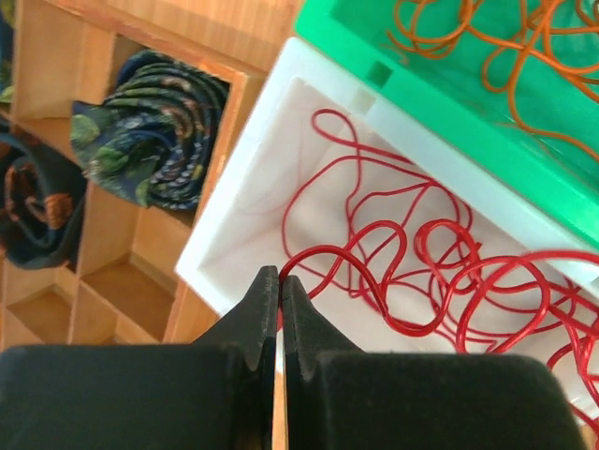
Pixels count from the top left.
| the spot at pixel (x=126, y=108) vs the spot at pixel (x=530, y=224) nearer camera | The spot at pixel (x=530, y=224). |
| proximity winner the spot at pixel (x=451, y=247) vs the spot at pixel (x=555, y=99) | The spot at pixel (x=555, y=99). |
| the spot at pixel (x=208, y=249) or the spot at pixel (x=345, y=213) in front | The spot at pixel (x=208, y=249). |
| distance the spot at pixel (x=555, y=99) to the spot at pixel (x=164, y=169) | 177 millimetres. |
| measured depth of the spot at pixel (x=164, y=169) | 198 millimetres. |
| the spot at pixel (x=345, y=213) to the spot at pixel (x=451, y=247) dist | 58 millimetres. |
